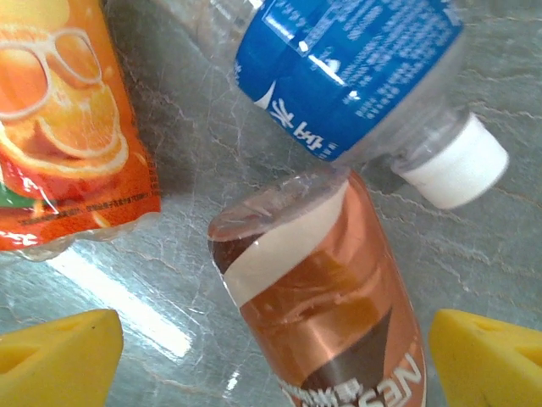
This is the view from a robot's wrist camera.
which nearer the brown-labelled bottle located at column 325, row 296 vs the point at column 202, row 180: The brown-labelled bottle located at column 325, row 296
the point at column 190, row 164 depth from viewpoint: 15.2 cm
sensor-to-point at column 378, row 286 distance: 9.9 cm
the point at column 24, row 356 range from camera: 6.9 cm
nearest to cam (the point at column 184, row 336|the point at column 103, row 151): The point at column 103, row 151
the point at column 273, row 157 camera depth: 15.1 cm
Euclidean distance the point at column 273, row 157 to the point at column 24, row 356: 11.1 cm
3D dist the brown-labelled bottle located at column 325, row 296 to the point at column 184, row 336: 9.8 cm
